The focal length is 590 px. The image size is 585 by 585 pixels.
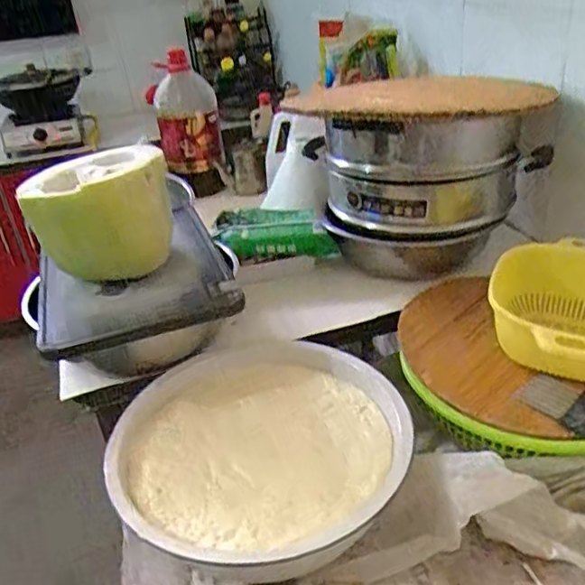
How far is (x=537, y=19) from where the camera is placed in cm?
100.3

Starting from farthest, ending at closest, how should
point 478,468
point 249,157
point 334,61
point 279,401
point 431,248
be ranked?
point 249,157 > point 334,61 > point 431,248 > point 279,401 > point 478,468

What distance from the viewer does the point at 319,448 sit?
2.501ft

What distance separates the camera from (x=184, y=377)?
2.902ft

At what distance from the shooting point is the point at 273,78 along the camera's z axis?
252.0cm

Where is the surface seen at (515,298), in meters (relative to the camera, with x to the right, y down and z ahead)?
(0.364, 0.010, 0.957)

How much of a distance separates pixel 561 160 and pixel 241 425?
0.695 m

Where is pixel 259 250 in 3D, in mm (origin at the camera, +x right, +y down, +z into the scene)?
(-62, -79, 1101)

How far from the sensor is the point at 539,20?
1.002m

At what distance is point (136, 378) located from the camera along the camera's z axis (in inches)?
35.40

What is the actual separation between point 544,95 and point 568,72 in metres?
0.175

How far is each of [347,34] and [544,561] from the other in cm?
115.4

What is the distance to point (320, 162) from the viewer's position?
46.36 inches

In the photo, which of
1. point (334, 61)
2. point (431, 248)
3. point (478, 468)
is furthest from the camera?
point (334, 61)

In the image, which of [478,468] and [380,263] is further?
[380,263]

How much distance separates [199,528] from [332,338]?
0.409 m

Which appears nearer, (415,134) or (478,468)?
(478,468)

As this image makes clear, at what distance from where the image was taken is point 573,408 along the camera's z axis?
773 mm

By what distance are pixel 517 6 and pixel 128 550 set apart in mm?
1075

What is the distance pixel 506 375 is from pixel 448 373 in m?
0.082

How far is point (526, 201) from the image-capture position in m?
1.032

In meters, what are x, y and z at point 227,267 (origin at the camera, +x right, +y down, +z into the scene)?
(-0.100, -0.038, 0.900)

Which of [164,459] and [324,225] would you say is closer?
[164,459]
